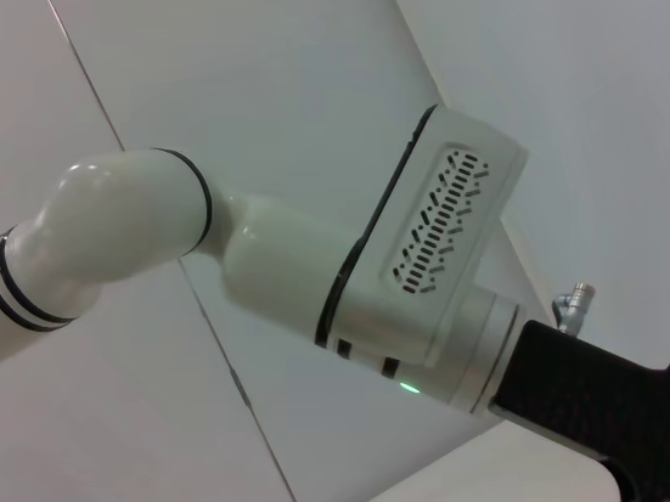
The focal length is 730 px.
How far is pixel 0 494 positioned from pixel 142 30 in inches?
21.04

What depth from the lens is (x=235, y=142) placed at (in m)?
0.84

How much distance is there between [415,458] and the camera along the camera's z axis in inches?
34.28

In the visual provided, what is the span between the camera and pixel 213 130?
0.84 m

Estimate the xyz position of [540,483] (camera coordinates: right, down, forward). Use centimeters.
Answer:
(17.0, 19.3, 61.3)

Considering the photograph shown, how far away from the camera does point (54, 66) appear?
2.641 ft

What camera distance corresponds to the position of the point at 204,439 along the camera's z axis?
2.782ft

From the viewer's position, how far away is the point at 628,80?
2.090 ft

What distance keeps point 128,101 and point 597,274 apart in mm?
543

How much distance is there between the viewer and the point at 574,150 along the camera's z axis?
28.85 inches

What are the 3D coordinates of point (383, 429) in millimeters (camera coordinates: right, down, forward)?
(57, 210, 864)

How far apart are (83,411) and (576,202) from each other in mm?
582

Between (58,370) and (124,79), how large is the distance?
1.085ft

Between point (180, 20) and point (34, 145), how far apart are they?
0.21 m

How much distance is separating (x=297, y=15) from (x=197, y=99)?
0.492ft

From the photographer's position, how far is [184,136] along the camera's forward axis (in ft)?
2.74

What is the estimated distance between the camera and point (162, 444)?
0.84m

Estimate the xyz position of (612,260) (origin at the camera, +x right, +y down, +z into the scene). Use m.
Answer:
(0.282, 0.010, 0.754)
